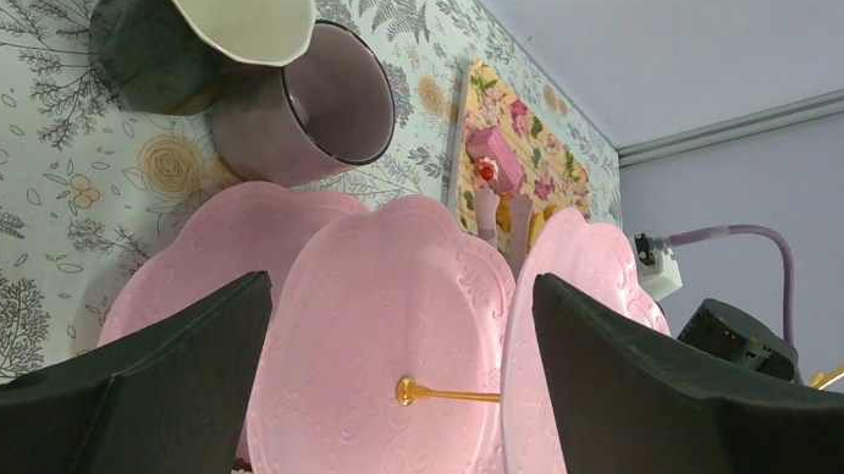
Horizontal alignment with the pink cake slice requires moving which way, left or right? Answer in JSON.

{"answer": "right"}

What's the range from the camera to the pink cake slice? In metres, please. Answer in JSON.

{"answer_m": 0.541}

